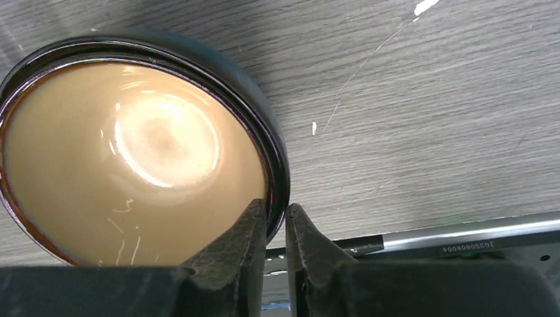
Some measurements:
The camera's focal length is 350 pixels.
how much deeper in the frame is the spot at pixel (362,178) than the spot at pixel (137,306)
Answer:
Around 18.8cm, I think.
The spot at pixel (315,208) or the spot at pixel (506,124): which one is farther away from the camera?
Answer:
The spot at pixel (315,208), I'd say.
In this picture, how far from the camera is the spot at pixel (176,189)?
Answer:
Roughly 17.2cm.
Is the separation between the spot at pixel (303,180) and the camera under 51cm? (yes/no)
Answer:
yes
Kindly provide the distance between the spot at pixel (303,180) and the spot at pixel (362,178).
Answer:
Around 3.7cm, point to point.
Estimate how far from the lens the spot at pixel (346,153) is.
Answer:
Depth: 21.0cm.
